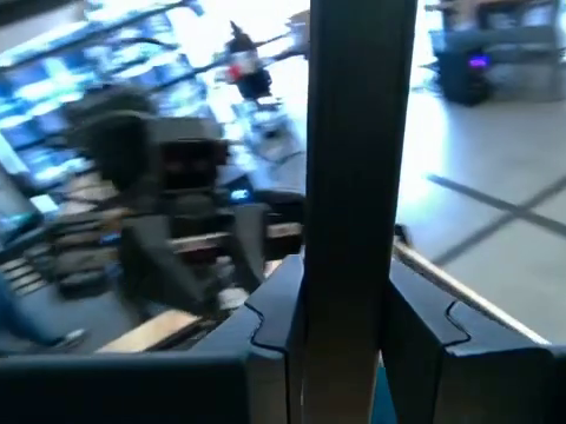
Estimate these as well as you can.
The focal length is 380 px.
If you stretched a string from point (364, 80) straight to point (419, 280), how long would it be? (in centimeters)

4.6 cm

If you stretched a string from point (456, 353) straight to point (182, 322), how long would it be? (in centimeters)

87.6 cm

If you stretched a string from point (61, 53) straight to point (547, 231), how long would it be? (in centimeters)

430.0 cm

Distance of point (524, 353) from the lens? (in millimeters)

44 mm

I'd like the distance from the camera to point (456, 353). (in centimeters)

5.8 cm

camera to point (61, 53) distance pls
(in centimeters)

380.3 cm

